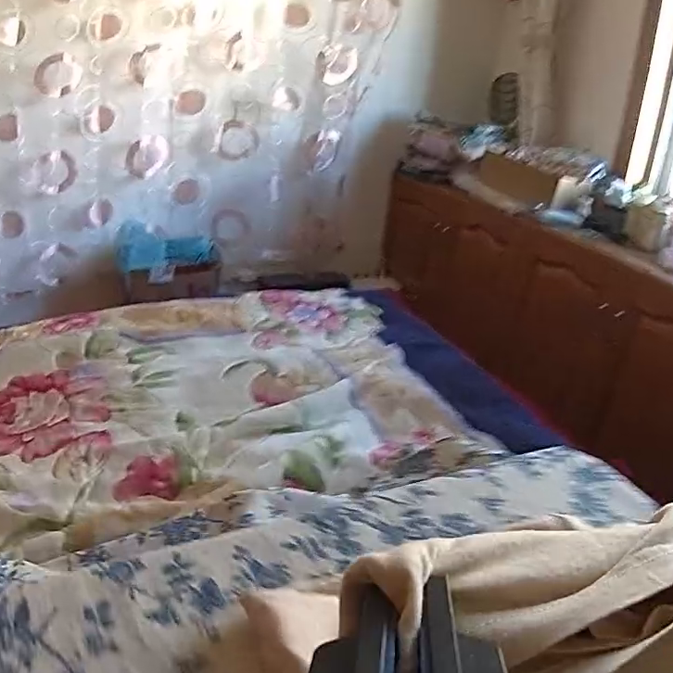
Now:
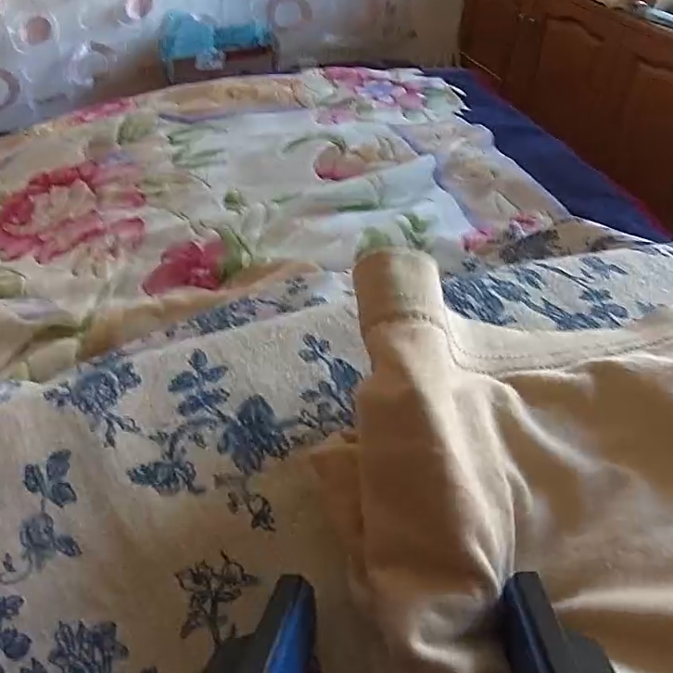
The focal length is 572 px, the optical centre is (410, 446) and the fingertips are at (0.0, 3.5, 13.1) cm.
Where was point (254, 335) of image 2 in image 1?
[210, 545]
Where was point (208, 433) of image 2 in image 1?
[185, 596]
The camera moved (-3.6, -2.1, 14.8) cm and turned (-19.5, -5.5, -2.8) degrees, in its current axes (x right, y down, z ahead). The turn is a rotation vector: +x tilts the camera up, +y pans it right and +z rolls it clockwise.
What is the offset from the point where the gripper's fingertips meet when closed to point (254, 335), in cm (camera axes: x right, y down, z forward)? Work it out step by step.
Same point in image 1: (210, 545)
Lens distortion: too large to triangulate
Estimated depth ≈ 17.7 cm
Right of the camera ≈ -5.0 cm
Down from the camera ≈ -3.6 cm
Offset = (right, down, depth) − fingertips = (-5.0, -3.6, 17.7) − (0.0, 3.5, 13.1) = (-5.0, -7.1, 4.6) cm
If I closed now, would that point be between the fingertips? no
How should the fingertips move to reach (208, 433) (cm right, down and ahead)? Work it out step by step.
Same point in image 1: (185, 596)
Lens distortion: too large to triangulate
Estimated depth ≈ 15.3 cm
Right of the camera ≈ -5.7 cm
Down from the camera ≈ -0.4 cm
Offset = (right, down, depth) − fingertips = (-5.7, -0.4, 15.3) − (0.0, 3.5, 13.1) = (-5.7, -3.9, 2.2) cm
If I closed now, would that point be between the fingertips? no
